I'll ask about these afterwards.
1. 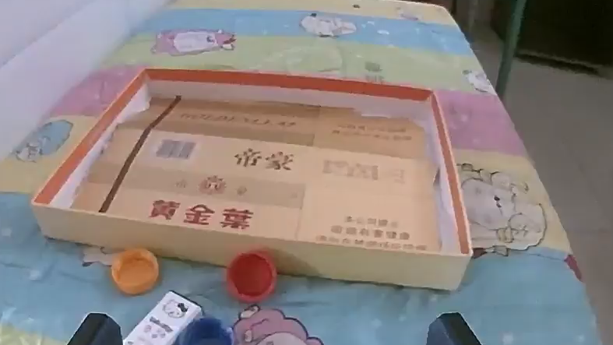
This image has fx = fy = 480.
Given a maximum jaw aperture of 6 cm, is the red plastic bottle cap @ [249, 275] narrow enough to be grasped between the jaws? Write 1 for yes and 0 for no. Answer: 1
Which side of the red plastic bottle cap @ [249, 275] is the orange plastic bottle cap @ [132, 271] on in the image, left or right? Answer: left
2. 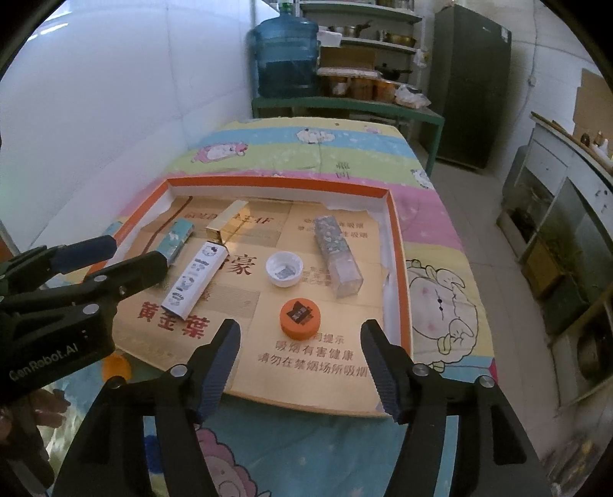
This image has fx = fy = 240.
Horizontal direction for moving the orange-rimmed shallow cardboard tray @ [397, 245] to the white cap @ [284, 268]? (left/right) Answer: left
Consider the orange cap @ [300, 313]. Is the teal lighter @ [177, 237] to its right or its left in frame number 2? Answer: left
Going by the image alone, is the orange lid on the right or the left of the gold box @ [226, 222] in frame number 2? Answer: left
